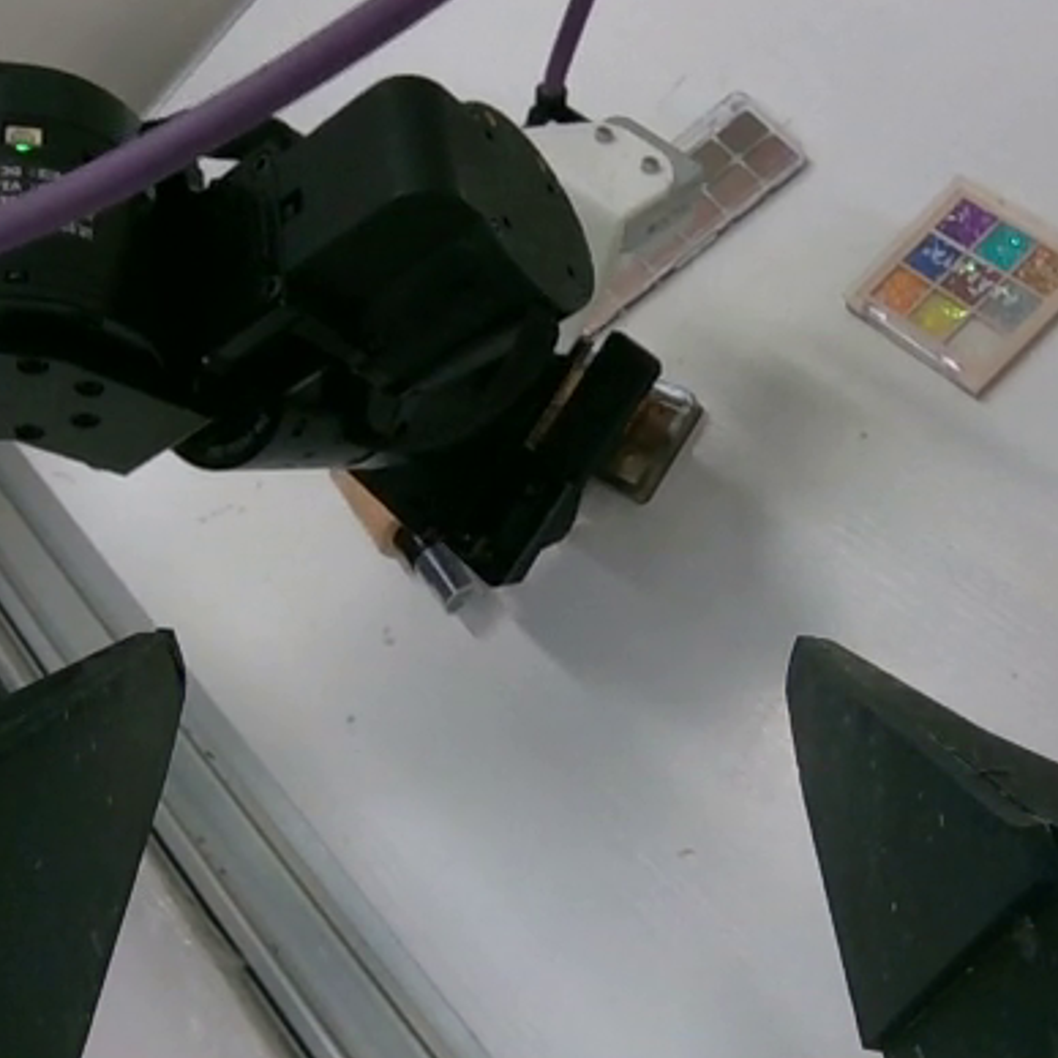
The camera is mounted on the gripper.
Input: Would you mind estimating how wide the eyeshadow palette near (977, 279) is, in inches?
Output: Roughly 2.9 inches.
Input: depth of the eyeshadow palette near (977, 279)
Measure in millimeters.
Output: 430 millimeters from the camera.
